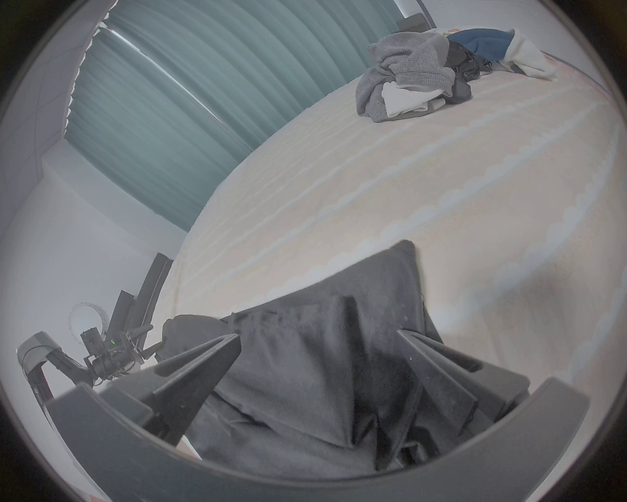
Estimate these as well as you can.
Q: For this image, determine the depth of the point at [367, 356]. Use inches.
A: About 3.8 in
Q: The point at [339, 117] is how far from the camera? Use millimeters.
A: About 386 mm
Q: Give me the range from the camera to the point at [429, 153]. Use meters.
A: About 0.152 m
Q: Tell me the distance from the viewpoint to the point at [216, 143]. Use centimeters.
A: About 132.3 cm
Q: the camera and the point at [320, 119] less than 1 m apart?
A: Yep
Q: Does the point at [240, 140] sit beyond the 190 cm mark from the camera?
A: Nope
